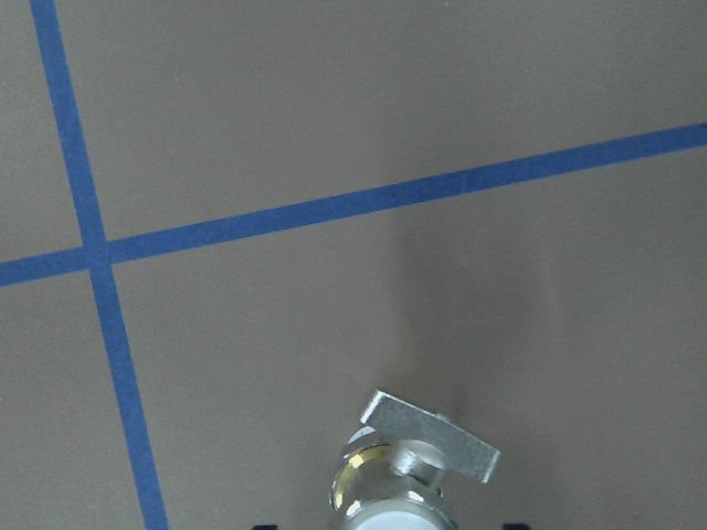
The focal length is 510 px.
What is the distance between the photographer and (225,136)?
0.222 meters

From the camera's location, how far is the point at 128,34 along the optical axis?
21.9 cm

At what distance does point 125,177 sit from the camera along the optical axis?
8.73 inches

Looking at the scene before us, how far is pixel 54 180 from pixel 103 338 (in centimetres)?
7.2

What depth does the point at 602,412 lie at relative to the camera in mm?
230

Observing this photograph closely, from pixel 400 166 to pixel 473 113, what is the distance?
0.128ft

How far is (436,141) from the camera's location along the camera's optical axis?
0.733 ft

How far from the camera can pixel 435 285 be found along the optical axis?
0.226 meters

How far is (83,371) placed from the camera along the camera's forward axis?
225 mm

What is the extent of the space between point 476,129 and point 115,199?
0.160 meters

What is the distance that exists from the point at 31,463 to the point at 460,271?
8.21 inches

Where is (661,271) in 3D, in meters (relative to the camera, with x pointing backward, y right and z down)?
(-0.227, 0.137, 0.002)

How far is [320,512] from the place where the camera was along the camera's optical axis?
230mm

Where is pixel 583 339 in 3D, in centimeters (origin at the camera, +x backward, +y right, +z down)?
(-22.8, 10.3, 3.2)

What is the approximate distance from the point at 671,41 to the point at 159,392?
0.272 metres

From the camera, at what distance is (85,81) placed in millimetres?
220

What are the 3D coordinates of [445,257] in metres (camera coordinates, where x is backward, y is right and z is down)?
(-0.226, 0.041, -0.004)

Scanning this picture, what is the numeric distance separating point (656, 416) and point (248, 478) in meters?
0.186
